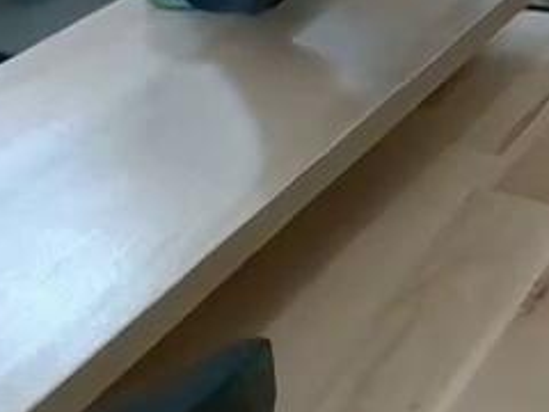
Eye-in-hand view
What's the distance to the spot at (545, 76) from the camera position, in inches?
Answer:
It's 12.8 inches away.
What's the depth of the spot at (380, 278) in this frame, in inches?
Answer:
About 10.0 inches.
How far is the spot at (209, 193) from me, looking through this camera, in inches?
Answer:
Somewhere near 9.7 inches.
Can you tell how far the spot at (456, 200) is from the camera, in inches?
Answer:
It's roughly 10.9 inches from the lens.
